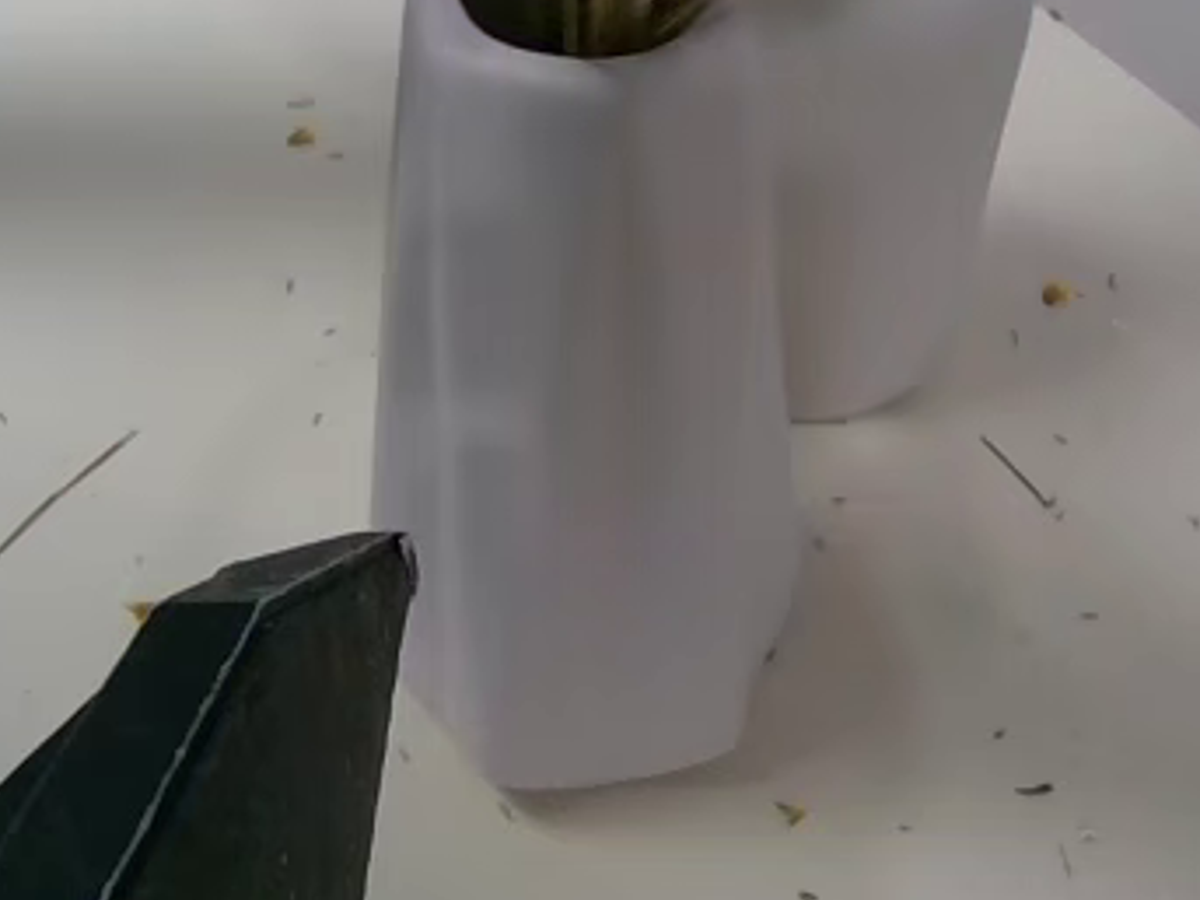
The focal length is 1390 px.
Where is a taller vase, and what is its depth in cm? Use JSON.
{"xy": [582, 414], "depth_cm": 18.0}
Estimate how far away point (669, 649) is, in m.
0.216
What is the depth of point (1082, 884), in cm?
24.5
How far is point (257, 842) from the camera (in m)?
0.071
